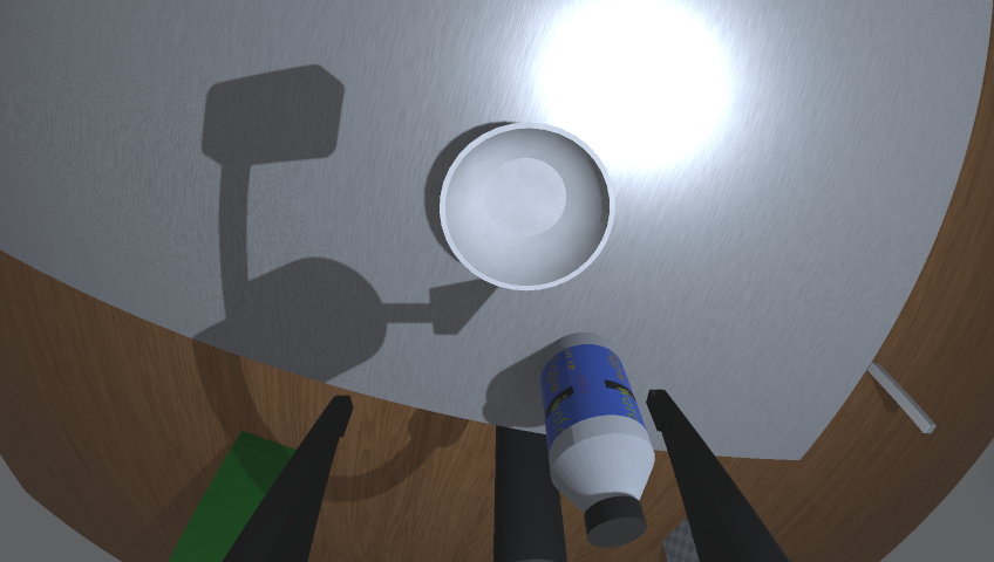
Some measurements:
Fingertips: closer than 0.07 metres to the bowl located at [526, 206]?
no
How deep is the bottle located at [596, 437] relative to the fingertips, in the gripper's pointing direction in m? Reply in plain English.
It's 0.043 metres.
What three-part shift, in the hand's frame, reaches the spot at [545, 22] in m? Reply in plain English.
Shift 0.027 metres to the right, 0.129 metres up and 0.147 metres forward.
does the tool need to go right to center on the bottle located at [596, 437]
yes
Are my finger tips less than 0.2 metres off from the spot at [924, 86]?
no
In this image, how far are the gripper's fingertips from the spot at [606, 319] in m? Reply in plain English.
0.170 metres.
